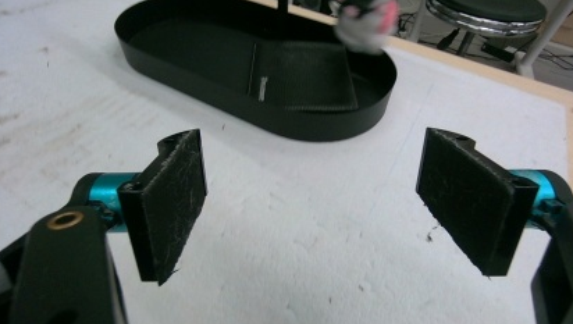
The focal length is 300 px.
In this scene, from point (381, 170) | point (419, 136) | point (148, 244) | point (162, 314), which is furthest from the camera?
point (419, 136)

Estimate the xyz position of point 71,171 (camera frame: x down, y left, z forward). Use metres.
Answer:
(0.007, 0.153, 0.214)

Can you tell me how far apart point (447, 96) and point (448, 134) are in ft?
0.781

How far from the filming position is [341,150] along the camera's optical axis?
24.4 centimetres

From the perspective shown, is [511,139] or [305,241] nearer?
[305,241]

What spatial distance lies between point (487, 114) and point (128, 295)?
0.329 meters

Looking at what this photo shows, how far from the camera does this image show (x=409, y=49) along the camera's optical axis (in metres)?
0.391

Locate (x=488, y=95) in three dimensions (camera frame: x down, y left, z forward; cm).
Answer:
(-7.0, -21.1, 31.3)

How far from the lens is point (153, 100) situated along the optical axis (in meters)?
0.271

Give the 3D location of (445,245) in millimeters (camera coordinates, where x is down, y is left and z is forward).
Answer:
(54, -102, 193)

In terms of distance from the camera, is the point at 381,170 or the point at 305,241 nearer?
the point at 305,241

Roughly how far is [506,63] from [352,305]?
199.8cm

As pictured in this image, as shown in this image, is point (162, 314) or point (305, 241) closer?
point (162, 314)

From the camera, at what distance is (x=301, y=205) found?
20.7 cm

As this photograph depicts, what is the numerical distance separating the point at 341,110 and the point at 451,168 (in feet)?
0.551

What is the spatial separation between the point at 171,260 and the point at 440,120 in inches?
10.66

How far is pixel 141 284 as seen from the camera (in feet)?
0.544

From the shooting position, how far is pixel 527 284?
0.584 feet

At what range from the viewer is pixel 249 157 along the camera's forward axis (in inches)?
9.16

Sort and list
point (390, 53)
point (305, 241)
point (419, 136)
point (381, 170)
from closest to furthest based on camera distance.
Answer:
point (305, 241), point (381, 170), point (419, 136), point (390, 53)

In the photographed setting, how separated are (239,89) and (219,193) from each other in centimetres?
11.8

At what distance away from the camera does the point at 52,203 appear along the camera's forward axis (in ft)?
0.643

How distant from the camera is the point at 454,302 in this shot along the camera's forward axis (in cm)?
16.9
